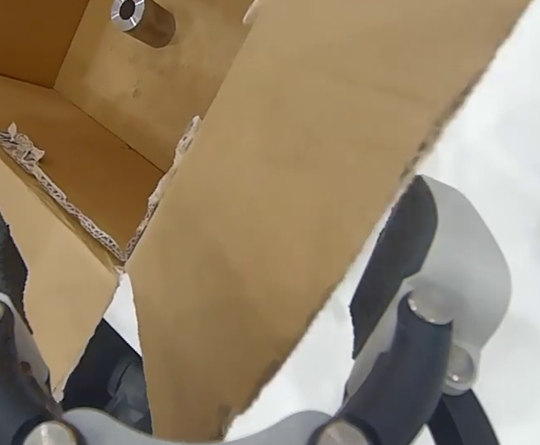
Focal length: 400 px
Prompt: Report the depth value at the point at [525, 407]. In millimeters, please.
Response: 293 mm

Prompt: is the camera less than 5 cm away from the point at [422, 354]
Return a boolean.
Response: False

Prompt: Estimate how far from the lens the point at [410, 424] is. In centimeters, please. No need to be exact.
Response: 7 cm

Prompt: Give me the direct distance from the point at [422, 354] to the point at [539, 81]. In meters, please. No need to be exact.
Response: 0.27 m

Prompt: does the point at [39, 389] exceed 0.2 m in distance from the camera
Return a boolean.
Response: False

